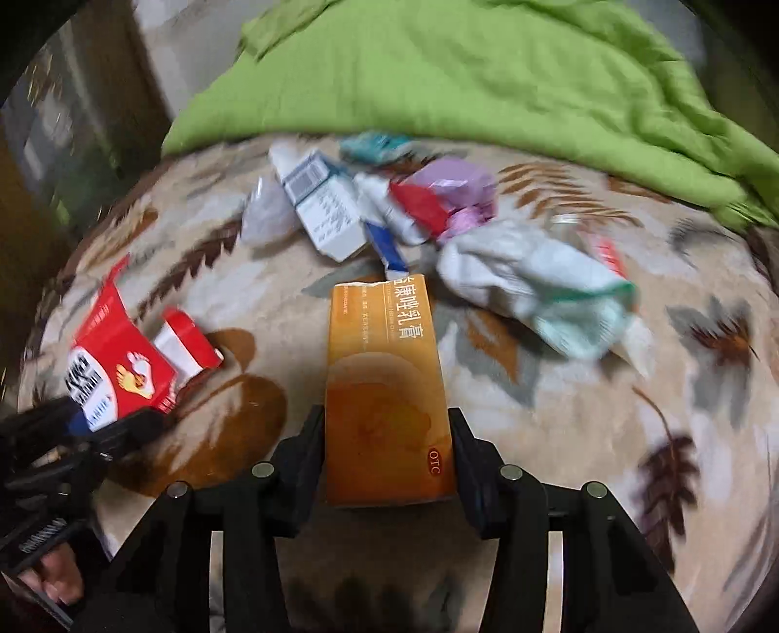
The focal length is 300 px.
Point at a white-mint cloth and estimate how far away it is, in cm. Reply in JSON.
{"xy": [535, 282], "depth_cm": 12.7}
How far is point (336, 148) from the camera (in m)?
0.334
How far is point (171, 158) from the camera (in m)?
0.473
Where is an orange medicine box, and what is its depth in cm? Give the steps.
Location: (384, 389)
Edges: (324, 396), (443, 386)
Apparent size = √((443 - 324)² + (396 - 386)²) = 119 px
Real size ≈ 4.2 cm
Depth = focal length × real size / apparent size = 300 × 4.2 / 119 = 10.6 cm
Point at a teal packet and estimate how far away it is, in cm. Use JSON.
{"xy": [375, 145], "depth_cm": 28.6}
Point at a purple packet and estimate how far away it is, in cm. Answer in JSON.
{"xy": [452, 179], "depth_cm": 17.2}
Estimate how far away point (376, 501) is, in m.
0.087
